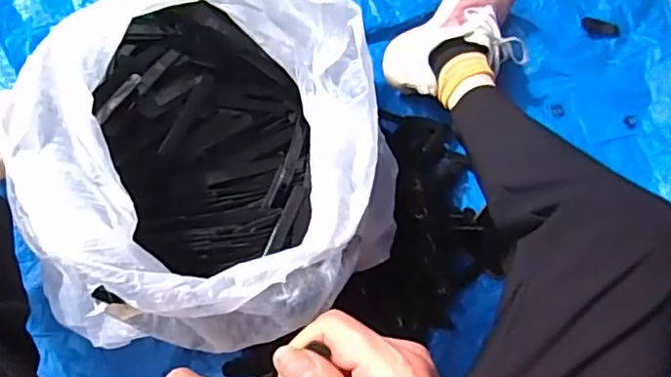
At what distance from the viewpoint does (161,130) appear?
1.635ft

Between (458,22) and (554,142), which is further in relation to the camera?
(458,22)

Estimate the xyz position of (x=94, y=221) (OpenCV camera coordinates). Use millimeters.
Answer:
(-165, 22, 400)

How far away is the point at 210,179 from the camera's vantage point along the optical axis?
50.7cm

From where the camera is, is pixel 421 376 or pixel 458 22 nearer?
pixel 421 376

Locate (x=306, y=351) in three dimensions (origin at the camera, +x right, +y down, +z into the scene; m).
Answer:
(-0.013, 0.070, 0.261)

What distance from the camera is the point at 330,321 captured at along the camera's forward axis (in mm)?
266

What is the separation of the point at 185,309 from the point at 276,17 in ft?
0.774

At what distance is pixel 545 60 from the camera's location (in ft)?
3.048

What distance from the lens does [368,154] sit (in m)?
0.473

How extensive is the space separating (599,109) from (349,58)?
57.6cm

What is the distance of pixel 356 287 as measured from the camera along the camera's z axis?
0.672 metres

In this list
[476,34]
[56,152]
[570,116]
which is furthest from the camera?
[570,116]

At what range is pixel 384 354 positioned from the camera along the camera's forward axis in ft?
0.824

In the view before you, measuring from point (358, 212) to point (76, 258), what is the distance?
21.3cm

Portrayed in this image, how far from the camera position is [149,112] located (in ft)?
1.607

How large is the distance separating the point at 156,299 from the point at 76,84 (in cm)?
17.3

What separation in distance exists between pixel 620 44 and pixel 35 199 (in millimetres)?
892

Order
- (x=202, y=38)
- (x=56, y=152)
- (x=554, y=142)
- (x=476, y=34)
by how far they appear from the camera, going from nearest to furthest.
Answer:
(x=56, y=152) < (x=202, y=38) < (x=554, y=142) < (x=476, y=34)

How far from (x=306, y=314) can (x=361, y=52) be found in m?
0.210

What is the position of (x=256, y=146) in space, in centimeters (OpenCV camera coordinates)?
(-7.1, -3.7, 52.9)

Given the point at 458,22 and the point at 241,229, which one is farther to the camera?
the point at 458,22

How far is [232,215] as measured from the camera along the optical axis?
50.0 centimetres
